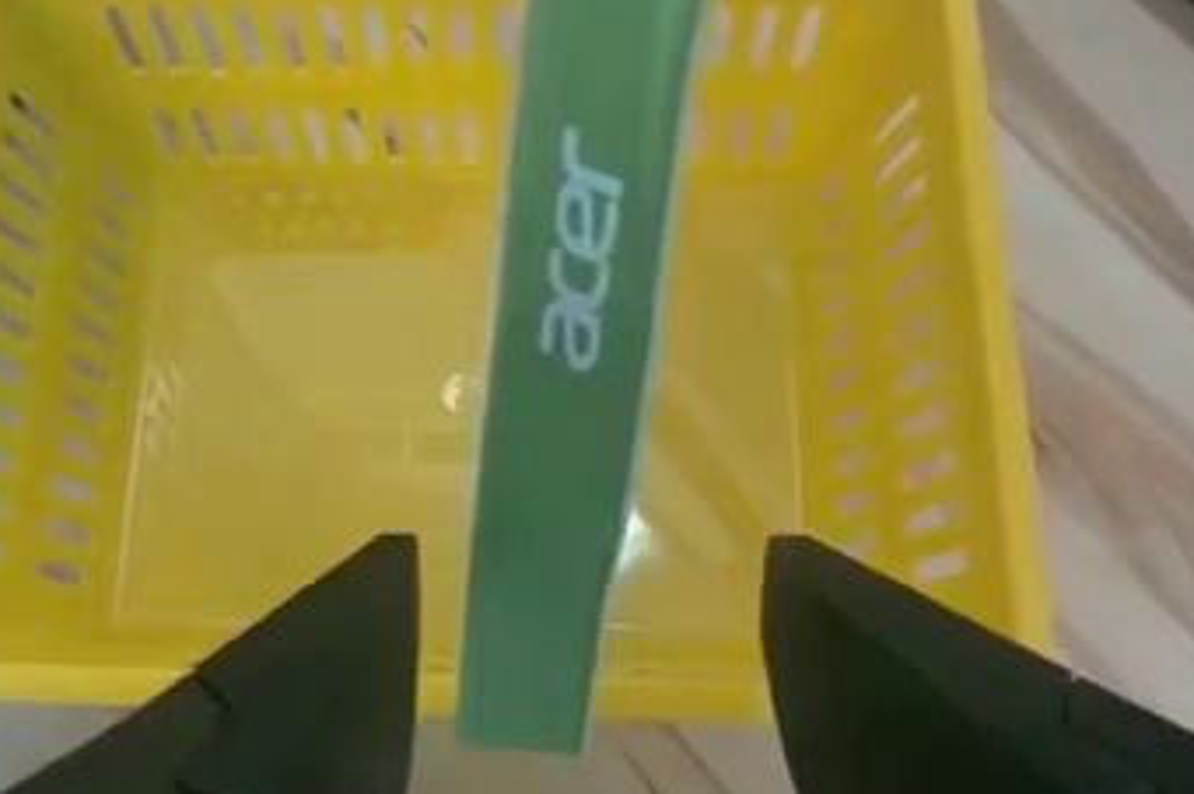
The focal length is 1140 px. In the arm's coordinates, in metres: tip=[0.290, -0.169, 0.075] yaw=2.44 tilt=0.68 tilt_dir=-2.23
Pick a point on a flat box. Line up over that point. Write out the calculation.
Flat box: at (611, 201)
Where the gripper would land: (596, 578)
Gap right in the picture: about 0.000 m
Gap up in the picture: about 0.028 m
Picture right, in the arm's axes = (cos(yaw), sin(yaw)) = (cos(2.44), sin(2.44)) = (-0.764, 0.645)
Picture up, in the arm's axes = (-sin(yaw), cos(yaw)) = (-0.645, -0.764)
Move = gap right * picture right + gap up * picture up = 0.000 * (-0.764, 0.645) + 0.028 * (-0.645, -0.764) = (-0.018, -0.021) m
Goal = tip + move = (0.290, -0.169) + (-0.018, -0.021) = (0.272, -0.190) m
Distance to move = sqrt((-0.018)^2 + (-0.021)^2) = 0.028 m
Lined up already (within 0.02 m)? 0.028 >= 0.02, so no
